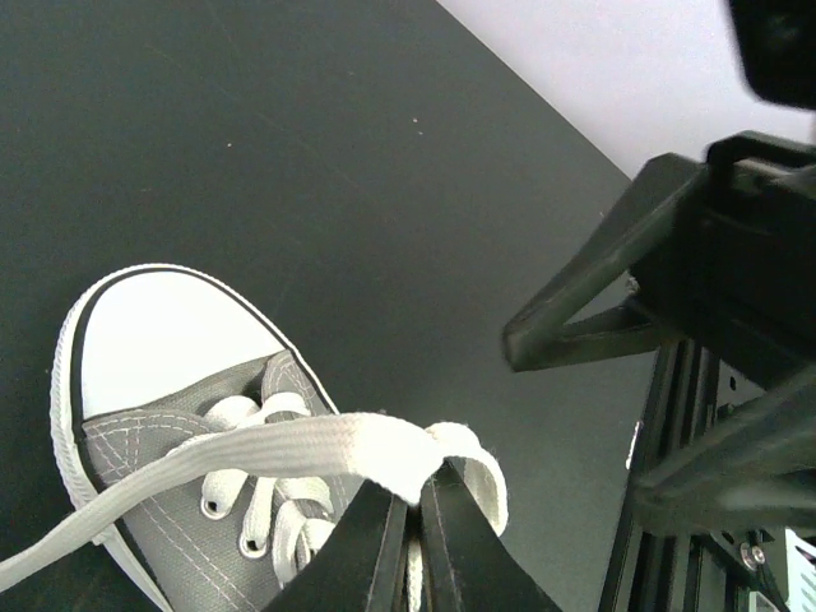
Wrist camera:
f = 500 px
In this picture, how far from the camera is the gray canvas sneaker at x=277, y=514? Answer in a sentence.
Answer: The gray canvas sneaker at x=277, y=514 sits 14.6 centimetres from the camera.
